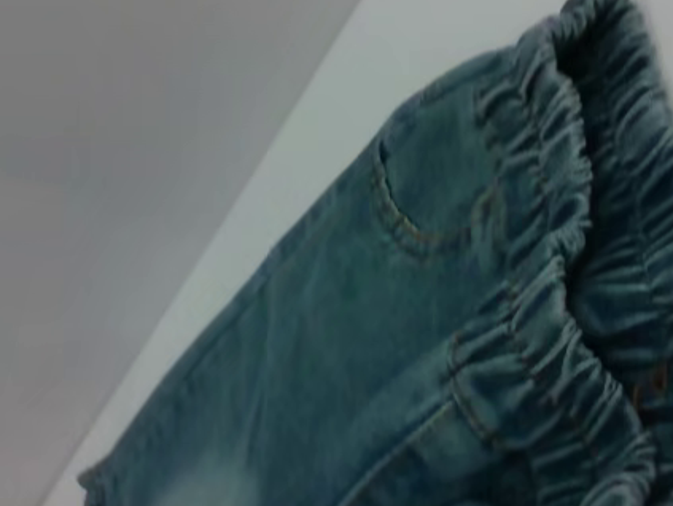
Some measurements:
What distance is there between the surface at (75,193) and the surface at (5,473)?
(1) 133.0 centimetres (2) 65.1 centimetres (3) 31.9 centimetres (4) 271.7 centimetres
3
How far away from the viewer does the surface at (11,69) sit?
(1) 9.4 centimetres (2) 47.9 centimetres (3) 16.2 centimetres (4) 27.9 centimetres
2
How far away from the viewer does the surface at (360,357) sit?
(1) 55.5 centimetres (2) 38.1 centimetres
2
Under 130 centimetres from the camera, the surface at (75,193)?
(1) Yes (2) No
1
Distance to the surface at (96,124) exceeds distance to the surface at (498,263) by how much?
(1) 2.4 centimetres (2) 10.2 centimetres (3) 5.0 centimetres (4) 21.0 centimetres
4
Please estimate how far the surface at (96,124) lies from the surface at (498,263).
(1) 28.4 centimetres (2) 55.9 centimetres
1
nearer the camera? the surface at (452,352) or the surface at (5,473)
(1) the surface at (452,352) (2) the surface at (5,473)
1
What's the length of the vector from the surface at (11,69) to the surface at (452,352)?
(1) 65.1 centimetres (2) 141.9 centimetres (3) 29.9 centimetres (4) 13.7 centimetres
3
